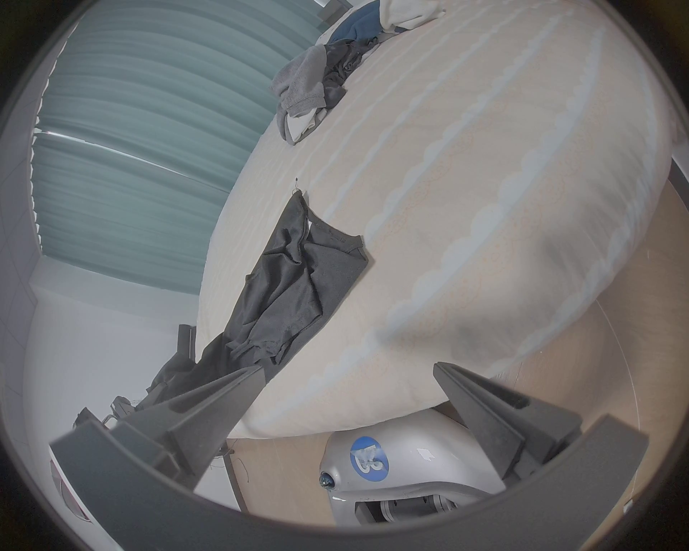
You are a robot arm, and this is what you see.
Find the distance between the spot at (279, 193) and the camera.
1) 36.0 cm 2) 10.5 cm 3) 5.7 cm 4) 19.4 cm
1
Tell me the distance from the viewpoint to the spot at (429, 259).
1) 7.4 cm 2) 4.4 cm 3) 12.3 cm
3
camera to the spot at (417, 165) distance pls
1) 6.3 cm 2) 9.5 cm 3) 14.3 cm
3
